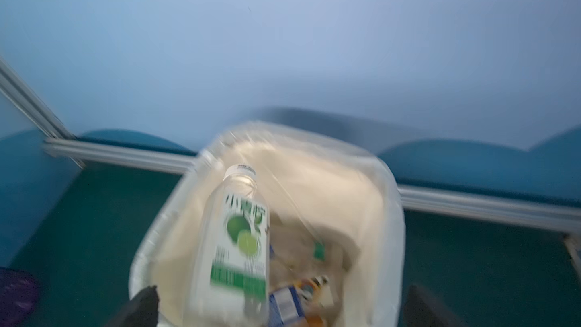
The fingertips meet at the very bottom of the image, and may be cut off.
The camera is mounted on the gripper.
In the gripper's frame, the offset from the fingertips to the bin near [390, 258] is 11 centimeters to the right, 11 centimeters down and 12 centimeters forward.
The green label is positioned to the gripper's left.
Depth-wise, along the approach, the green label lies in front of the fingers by 16 centimeters.
